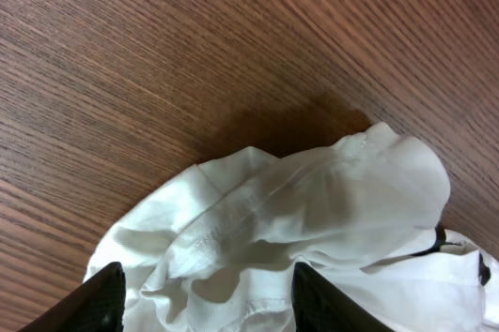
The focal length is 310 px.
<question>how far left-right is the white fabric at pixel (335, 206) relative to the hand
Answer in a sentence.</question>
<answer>In the left-right direction, the white fabric at pixel (335, 206) is displaced from the claw by 0.054 meters to the right.</answer>
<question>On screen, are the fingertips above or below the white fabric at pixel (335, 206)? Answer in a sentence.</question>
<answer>The fingertips appear below the white fabric at pixel (335, 206) in the picture.</answer>
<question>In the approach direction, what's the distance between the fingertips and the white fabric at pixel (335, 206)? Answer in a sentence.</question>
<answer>Only counting the approach direction, the white fabric at pixel (335, 206) is forward of the fingertip plane by 0.040 meters.</answer>
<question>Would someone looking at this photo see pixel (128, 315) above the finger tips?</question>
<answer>No.</answer>
